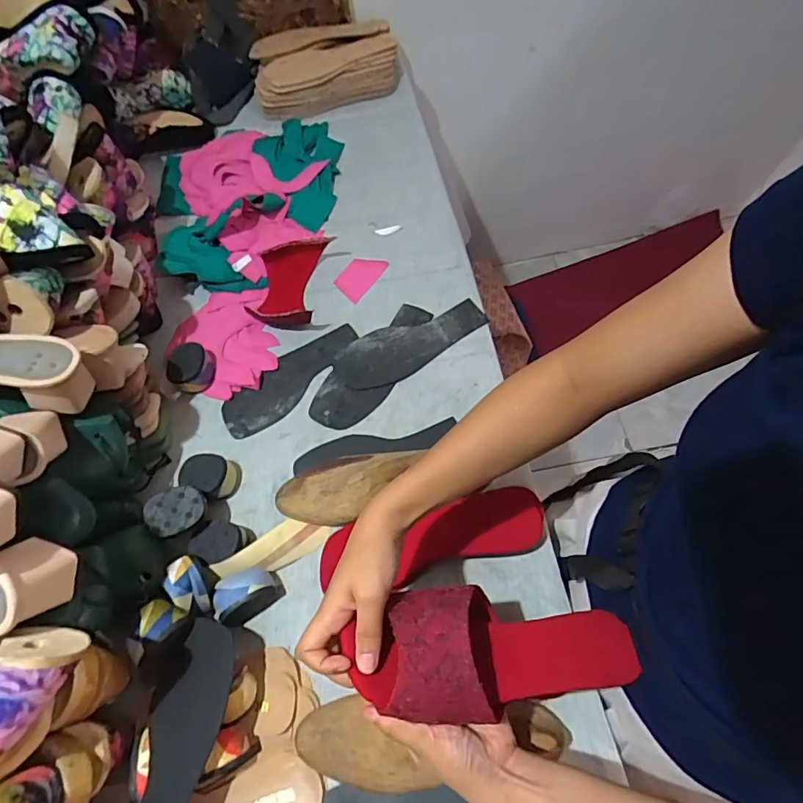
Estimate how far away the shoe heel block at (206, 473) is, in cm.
60.7
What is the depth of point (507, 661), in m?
0.364
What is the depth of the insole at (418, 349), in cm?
67.0
